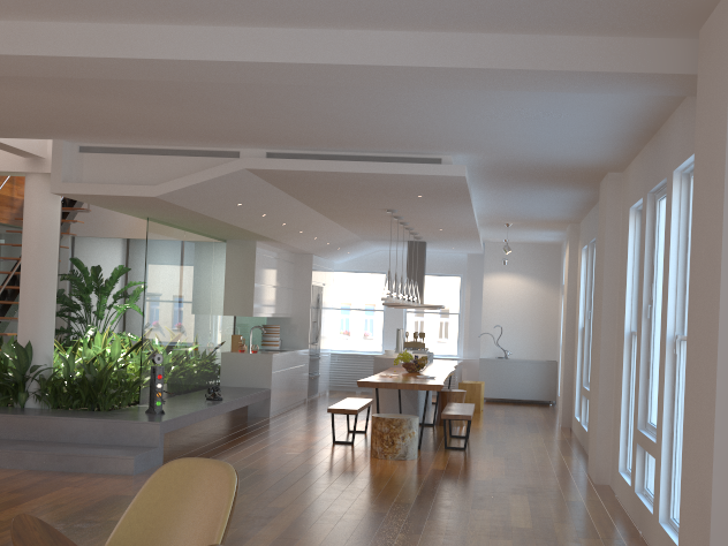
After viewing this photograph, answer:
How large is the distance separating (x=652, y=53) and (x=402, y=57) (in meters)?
1.23

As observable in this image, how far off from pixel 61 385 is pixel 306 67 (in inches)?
218

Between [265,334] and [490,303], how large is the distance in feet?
14.3

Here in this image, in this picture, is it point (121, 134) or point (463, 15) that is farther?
point (121, 134)

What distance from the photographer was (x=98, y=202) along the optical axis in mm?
9212

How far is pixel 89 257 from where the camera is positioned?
14326 millimetres

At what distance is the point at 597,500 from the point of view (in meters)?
7.87

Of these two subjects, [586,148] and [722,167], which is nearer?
[722,167]

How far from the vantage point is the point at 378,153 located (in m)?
8.43

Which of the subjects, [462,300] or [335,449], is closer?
[335,449]

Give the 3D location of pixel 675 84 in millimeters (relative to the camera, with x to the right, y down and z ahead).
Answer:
(1591, -963, 5155)

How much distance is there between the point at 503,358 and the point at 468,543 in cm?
1097

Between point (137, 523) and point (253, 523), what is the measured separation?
241cm

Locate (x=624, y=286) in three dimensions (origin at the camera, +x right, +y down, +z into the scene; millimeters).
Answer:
(2129, 107, 8220)

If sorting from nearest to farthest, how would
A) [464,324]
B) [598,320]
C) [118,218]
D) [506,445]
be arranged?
[598,320] → [506,445] → [118,218] → [464,324]

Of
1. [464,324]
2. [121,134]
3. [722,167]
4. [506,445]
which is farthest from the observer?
[464,324]

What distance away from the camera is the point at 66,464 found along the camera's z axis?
27.6 feet

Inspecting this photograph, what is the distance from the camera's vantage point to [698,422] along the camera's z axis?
436cm

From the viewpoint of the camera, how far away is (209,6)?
16.1ft

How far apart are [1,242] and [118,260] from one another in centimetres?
191

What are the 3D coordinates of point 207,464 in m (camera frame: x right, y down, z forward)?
(-0.66, 0.82, 4.37)

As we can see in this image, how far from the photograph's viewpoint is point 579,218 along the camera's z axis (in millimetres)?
12718

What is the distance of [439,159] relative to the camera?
8395 millimetres
